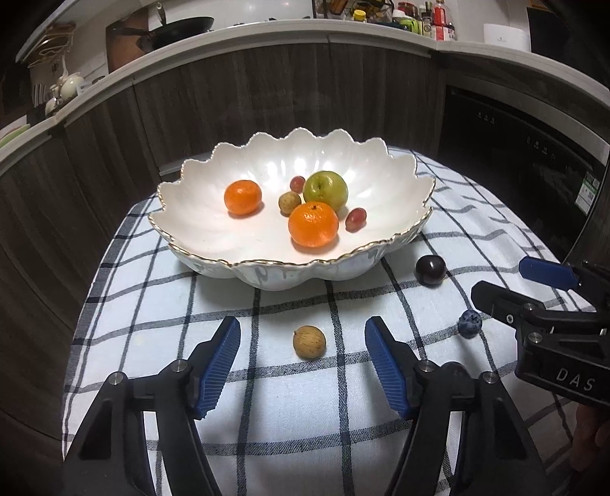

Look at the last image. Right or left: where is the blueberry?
right
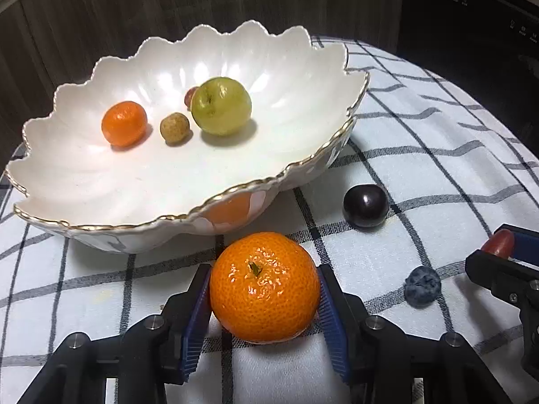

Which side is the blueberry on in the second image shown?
right
